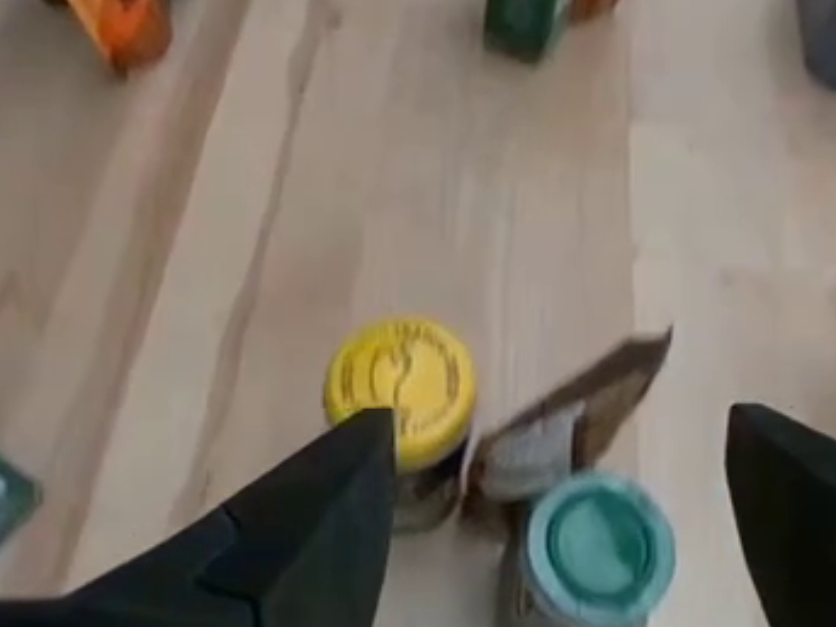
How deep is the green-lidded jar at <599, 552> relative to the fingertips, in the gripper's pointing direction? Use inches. 3.7in in the pointing direction.
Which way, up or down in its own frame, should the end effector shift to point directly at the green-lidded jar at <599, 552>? The gripper should go down.
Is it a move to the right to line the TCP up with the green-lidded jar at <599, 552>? Yep.
